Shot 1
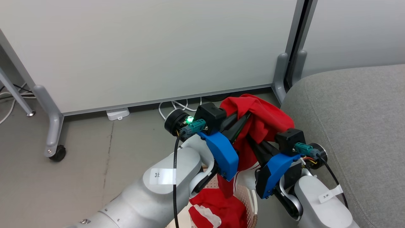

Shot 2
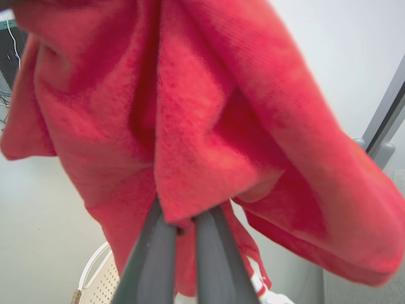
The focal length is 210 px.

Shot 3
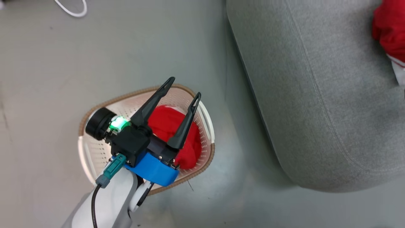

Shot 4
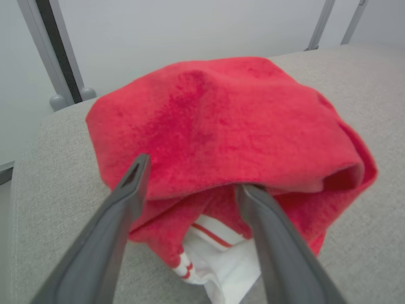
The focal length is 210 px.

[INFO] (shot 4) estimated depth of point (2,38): 40.3 cm
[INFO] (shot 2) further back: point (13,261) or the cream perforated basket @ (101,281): Point (13,261)
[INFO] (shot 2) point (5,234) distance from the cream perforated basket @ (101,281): 45.9 cm
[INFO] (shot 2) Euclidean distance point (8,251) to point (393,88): 116.9 cm
